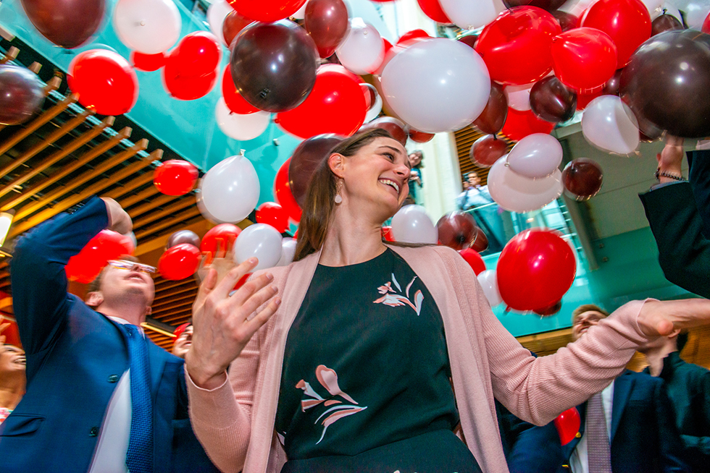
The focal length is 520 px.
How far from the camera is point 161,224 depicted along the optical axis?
5.18m

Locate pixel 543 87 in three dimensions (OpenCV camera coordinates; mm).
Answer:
(825, -654, 2264)

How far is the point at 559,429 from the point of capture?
2.38m

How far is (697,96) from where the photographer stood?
132 cm

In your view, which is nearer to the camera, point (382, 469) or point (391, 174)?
point (382, 469)

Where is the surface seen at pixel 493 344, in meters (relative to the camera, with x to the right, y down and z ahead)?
(0.30, 0.24, 1.12)

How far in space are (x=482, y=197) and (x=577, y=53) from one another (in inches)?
152

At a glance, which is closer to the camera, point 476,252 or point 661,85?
point 661,85

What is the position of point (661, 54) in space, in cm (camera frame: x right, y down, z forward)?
(83, -50, 140)

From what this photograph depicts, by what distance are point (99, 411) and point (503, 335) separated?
1165 millimetres

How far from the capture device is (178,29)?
282cm

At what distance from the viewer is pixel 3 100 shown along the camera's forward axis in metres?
2.38

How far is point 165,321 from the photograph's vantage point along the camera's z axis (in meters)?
6.59

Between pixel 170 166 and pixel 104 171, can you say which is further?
pixel 104 171

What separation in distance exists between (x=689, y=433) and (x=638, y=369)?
3.64m

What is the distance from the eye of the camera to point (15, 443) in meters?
1.39

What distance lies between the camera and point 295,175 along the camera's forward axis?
88.9 inches

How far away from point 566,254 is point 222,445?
181 centimetres

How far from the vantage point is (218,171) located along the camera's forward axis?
2.68 meters

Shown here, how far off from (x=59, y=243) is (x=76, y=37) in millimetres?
817

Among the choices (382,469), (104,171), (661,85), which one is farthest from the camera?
(104,171)

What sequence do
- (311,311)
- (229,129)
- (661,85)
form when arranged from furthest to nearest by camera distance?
(229,129), (661,85), (311,311)

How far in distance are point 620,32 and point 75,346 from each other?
2297 millimetres
